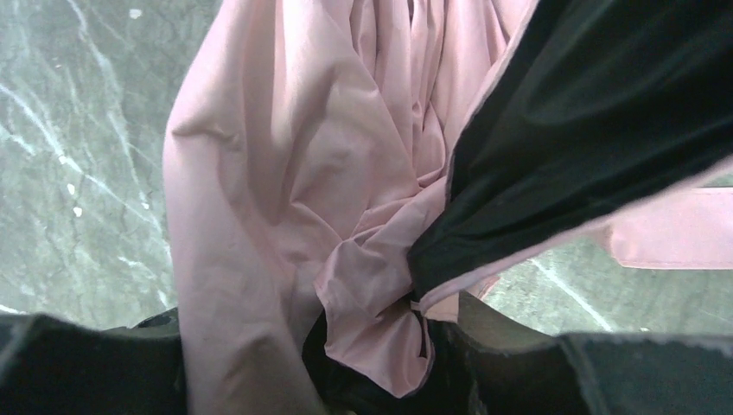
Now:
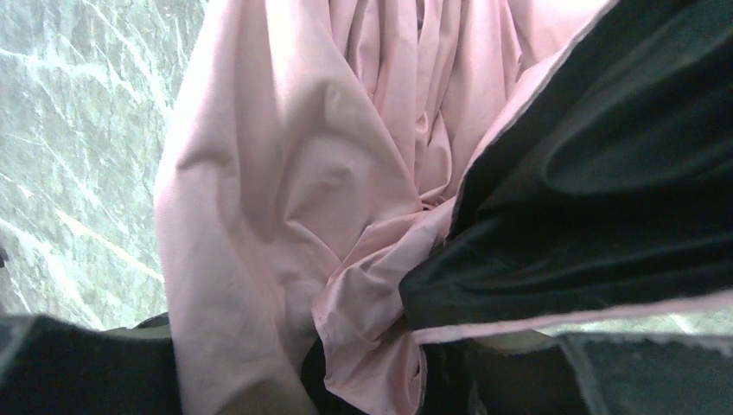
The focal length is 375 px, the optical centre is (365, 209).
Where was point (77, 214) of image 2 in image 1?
out of view
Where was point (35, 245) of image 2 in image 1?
out of view
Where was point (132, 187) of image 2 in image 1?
[35, 244]
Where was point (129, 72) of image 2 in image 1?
[19, 125]
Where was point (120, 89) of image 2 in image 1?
[10, 143]
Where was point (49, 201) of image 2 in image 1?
out of view
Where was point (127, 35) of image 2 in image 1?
[12, 87]
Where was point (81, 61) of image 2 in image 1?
out of view
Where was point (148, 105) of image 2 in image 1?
[45, 157]
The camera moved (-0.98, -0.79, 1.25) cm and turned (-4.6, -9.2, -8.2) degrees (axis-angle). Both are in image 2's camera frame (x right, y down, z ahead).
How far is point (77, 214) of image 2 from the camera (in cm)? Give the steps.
In image 1: out of view, so can't triangulate
Estimated depth ≈ 21.2 cm
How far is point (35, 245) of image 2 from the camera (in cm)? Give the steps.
In image 1: out of view, so can't triangulate
Estimated depth ≈ 23.4 cm
